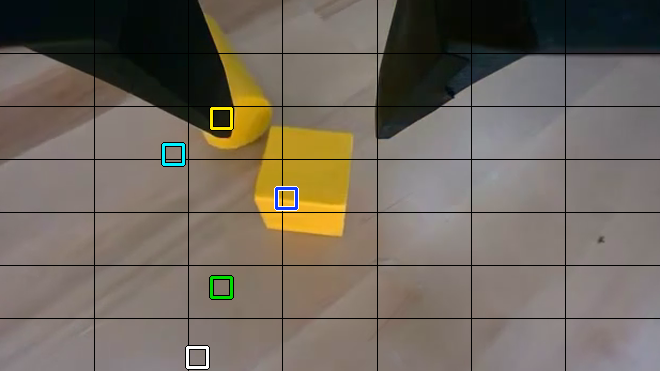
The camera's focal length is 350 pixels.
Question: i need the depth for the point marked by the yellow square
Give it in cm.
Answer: About 9.9 cm

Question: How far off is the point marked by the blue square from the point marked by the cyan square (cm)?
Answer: About 7.2 cm

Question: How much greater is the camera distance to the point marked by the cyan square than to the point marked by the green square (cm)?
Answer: About 2.5 cm

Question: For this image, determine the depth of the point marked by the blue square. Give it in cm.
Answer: About 11.2 cm

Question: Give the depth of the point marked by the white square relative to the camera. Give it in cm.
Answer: About 11.8 cm

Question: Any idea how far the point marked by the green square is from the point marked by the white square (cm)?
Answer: About 2.4 cm

